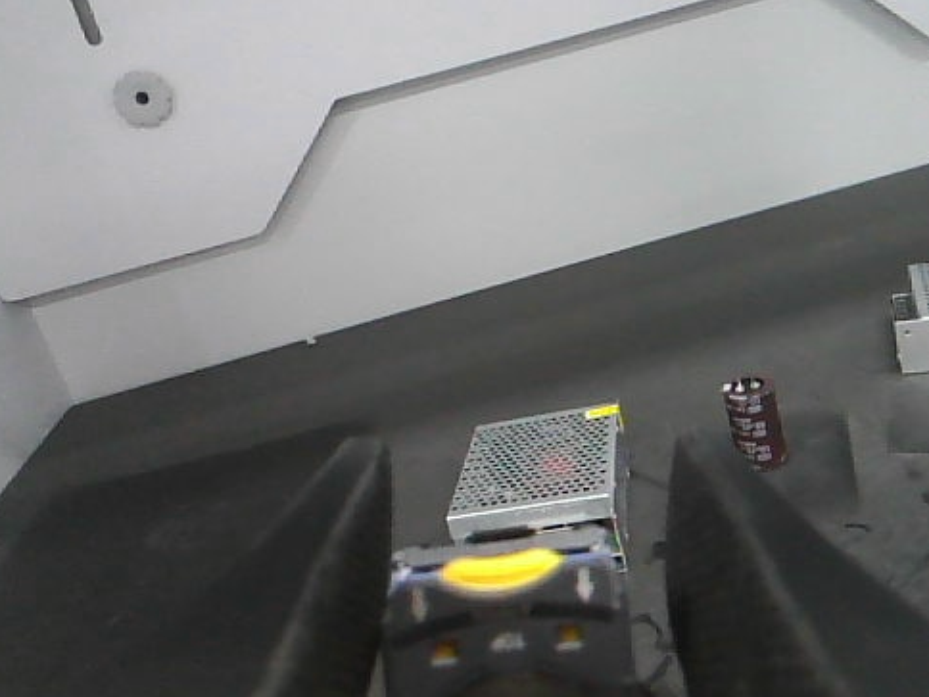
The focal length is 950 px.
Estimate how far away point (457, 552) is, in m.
0.117
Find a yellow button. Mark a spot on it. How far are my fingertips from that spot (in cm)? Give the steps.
Where the fingertips would meet: pixel (531, 505), depth ≈ 12.0 cm
Yellow button: pixel (509, 571), depth ≈ 10.8 cm
Ahead = object depth - fingertip depth = 10.8 - 12.0 = -1.2 cm
Right of the fingertips ≈ -0.3 cm
Down from the fingertips ≈ 0.4 cm
Straight-line distance = sqrt(ahead^2 + right^2 + down^2) = sqrt((-1.2)^2 + (-0.3)^2 + 0.4^2) = 1.3 cm
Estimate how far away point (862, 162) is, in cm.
104.1
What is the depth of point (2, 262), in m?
0.928
